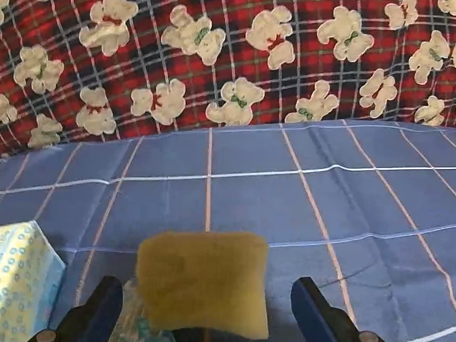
Query: Please tell me whether the yellow sponge or the blue checked bedsheet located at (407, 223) is farther from the camera.
Result: blue checked bedsheet
Query: How wide is the yellow sponge where the fingers would close on it? In inches, please. Just the number.
Result: 2.1
